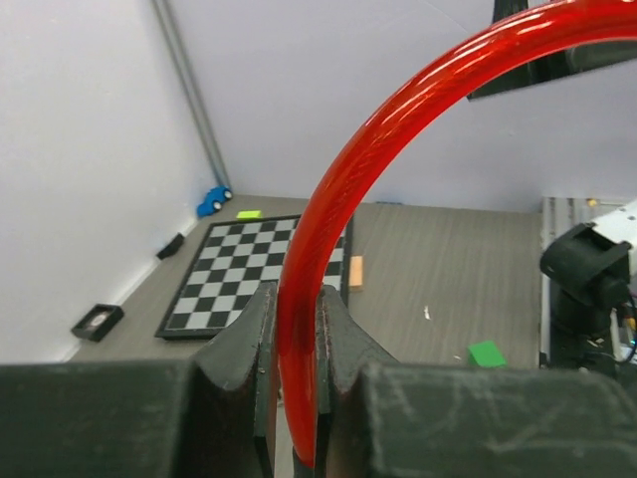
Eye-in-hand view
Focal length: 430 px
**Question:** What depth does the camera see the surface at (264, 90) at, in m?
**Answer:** ~0.894 m

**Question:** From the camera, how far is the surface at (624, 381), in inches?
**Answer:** ~20.2 in

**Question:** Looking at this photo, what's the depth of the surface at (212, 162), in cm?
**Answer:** ~105.4 cm

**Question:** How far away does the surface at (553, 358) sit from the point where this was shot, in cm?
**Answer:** ~55.1 cm

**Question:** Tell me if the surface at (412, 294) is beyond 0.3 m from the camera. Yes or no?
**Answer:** yes

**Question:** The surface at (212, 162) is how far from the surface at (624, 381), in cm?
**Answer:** ~89.7 cm

